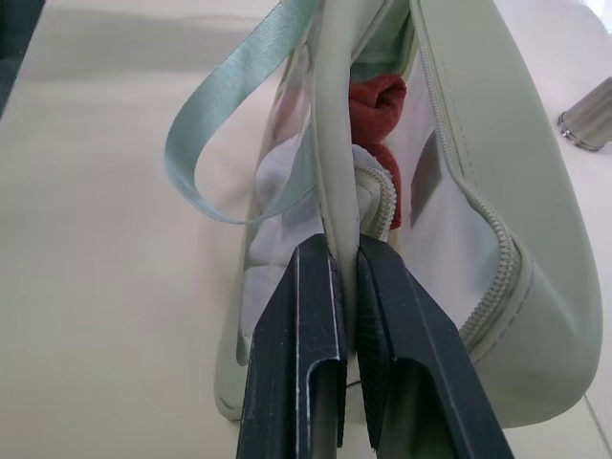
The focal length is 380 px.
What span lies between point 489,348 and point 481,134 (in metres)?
0.059

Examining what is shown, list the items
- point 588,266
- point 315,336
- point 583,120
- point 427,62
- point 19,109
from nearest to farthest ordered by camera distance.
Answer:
point 315,336, point 588,266, point 427,62, point 19,109, point 583,120

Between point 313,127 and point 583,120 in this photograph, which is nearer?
point 313,127

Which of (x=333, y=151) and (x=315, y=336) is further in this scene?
(x=333, y=151)

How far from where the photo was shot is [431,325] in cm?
6.3

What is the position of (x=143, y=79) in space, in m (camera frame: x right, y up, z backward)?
(-0.127, 0.120, -0.304)

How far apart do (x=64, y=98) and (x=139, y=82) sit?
2.17 inches

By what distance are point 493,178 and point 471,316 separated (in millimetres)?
39

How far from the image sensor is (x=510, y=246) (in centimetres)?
7.6

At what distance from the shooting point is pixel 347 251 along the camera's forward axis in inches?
3.09

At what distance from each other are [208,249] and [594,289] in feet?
0.646

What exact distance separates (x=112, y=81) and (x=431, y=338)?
0.318m

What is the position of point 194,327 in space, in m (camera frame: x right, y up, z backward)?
(-0.059, -0.055, -0.211)

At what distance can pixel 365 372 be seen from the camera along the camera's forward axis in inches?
2.66

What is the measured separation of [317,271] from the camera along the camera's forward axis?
7.2 centimetres

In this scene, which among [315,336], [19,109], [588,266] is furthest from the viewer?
[19,109]

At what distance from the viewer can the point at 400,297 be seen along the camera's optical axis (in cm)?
6.6

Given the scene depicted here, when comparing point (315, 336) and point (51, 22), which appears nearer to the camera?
point (315, 336)

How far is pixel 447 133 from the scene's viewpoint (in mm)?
104

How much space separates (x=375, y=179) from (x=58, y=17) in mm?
359

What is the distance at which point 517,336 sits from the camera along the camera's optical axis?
73mm

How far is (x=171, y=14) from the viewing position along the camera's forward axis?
355mm

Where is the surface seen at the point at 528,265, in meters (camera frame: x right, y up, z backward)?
(0.045, -0.007, -0.074)
